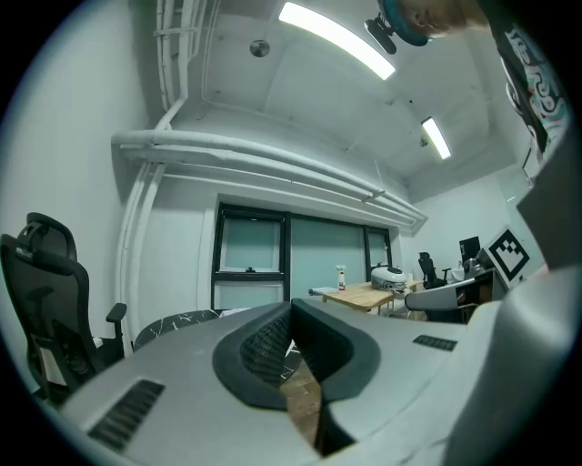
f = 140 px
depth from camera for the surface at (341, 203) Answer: 6.5 feet.
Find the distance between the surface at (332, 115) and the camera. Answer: 5.7 feet.
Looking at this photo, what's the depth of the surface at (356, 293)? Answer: 4.0 feet.
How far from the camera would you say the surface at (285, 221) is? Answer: 6.1 feet.
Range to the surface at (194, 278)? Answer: 3.6 feet.
